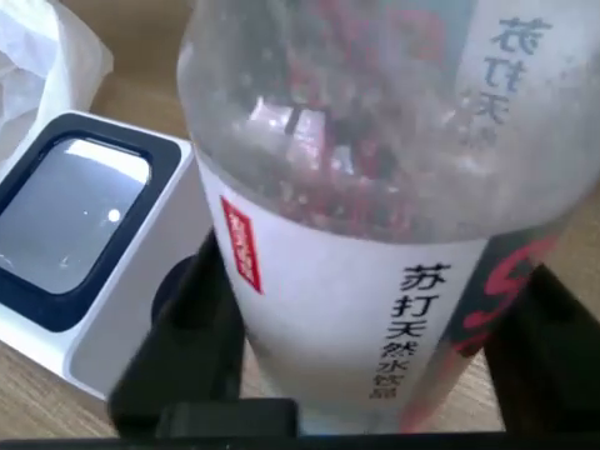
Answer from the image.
The scanner at pixel (61,244) is less than 0.39 m from camera, true?

yes

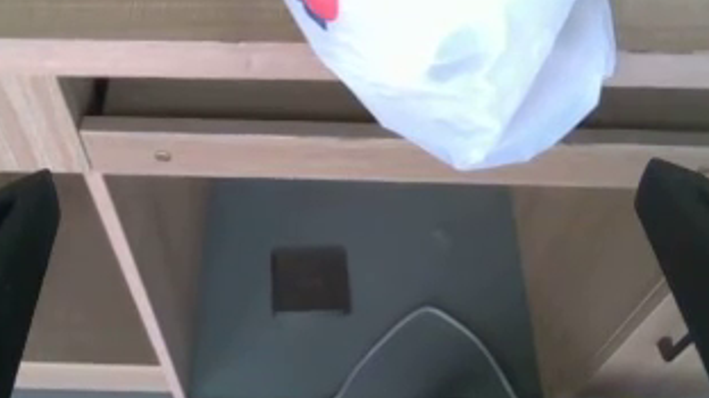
Point (446,242) is less than 3 m from camera, true?

yes

